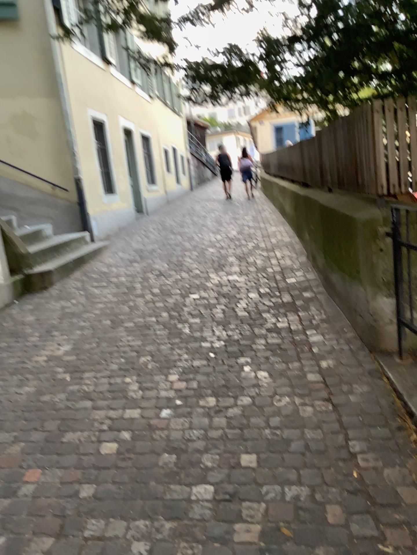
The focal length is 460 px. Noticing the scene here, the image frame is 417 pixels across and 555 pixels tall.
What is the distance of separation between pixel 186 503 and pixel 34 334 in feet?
8.16

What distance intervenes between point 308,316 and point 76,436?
6.83 feet

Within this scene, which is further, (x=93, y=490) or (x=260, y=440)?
(x=260, y=440)

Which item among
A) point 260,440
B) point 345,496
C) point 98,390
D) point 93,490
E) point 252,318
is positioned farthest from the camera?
point 252,318

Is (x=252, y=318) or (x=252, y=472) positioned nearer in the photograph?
(x=252, y=472)

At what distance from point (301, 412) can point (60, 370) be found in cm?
170

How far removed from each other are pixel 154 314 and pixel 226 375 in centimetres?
140

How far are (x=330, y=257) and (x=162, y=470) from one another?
2372 mm

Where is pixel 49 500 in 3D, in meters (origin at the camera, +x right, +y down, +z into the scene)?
(-0.69, 0.98, 2.00)

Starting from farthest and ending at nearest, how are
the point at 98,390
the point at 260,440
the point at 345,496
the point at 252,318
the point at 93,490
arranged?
the point at 252,318 > the point at 98,390 > the point at 260,440 > the point at 93,490 > the point at 345,496

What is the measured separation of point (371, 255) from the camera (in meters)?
2.98

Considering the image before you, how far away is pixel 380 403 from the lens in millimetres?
2475

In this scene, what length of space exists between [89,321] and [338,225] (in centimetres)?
232

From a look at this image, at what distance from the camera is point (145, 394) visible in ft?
9.18

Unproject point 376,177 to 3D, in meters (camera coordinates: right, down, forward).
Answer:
(1.06, -0.63, 2.93)

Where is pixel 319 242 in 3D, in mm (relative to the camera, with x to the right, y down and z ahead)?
(1002, -302, 4195)

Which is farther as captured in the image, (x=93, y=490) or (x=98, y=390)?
(x=98, y=390)

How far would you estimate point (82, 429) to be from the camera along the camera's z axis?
250cm

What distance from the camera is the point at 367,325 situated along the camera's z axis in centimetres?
313

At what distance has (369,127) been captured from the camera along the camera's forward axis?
2.94 m

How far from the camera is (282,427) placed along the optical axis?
2.38 meters

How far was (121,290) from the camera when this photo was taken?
16.3 ft

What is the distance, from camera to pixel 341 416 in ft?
7.91
